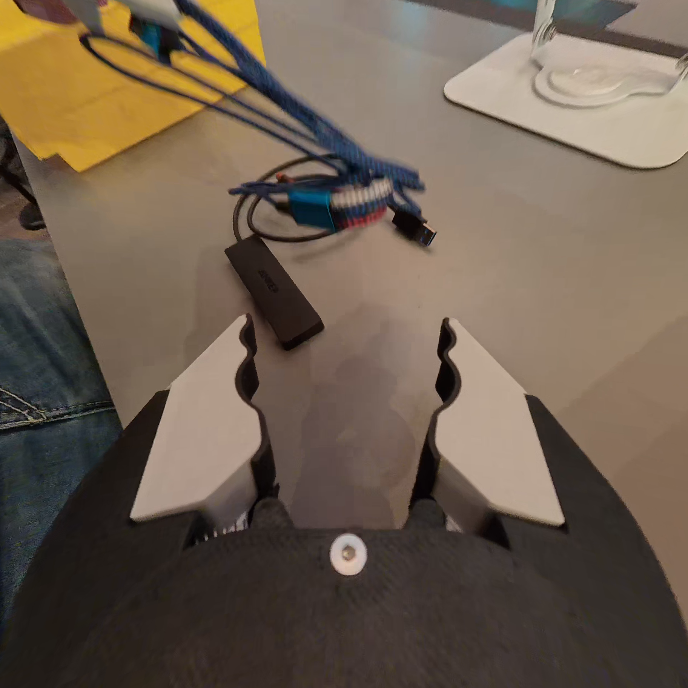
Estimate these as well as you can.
**Tell me how far into the scene the spot at pixel x=487, y=167 sits, measured from the camera.**
The spot at pixel x=487, y=167 sits about 266 mm away.

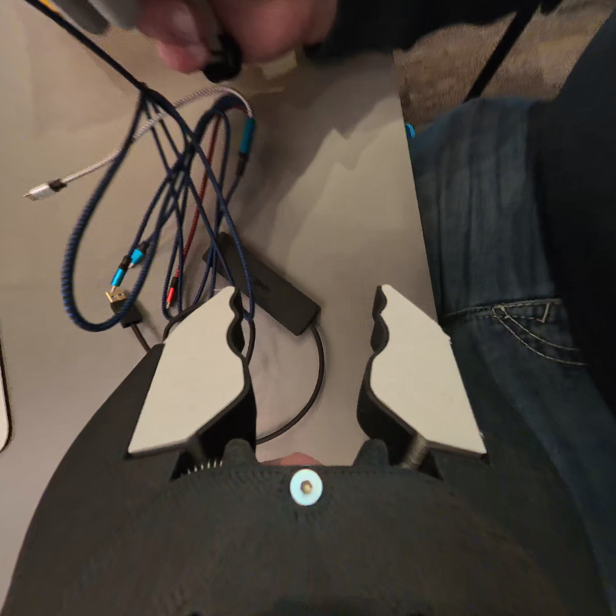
**Tell me how far into the scene the spot at pixel x=150, y=288 sits, measured from the camera.**
The spot at pixel x=150, y=288 sits about 237 mm away.

